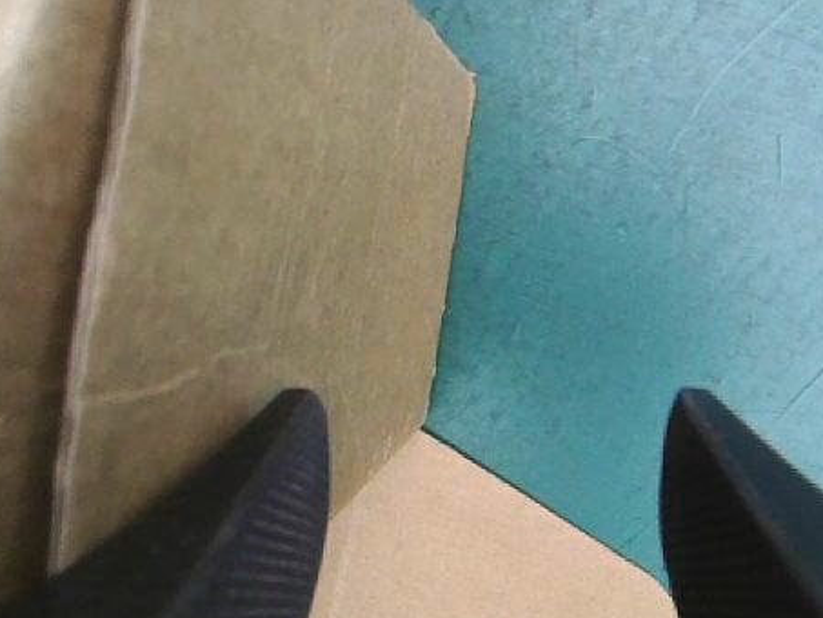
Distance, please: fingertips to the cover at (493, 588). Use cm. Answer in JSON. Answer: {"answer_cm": 15.8}
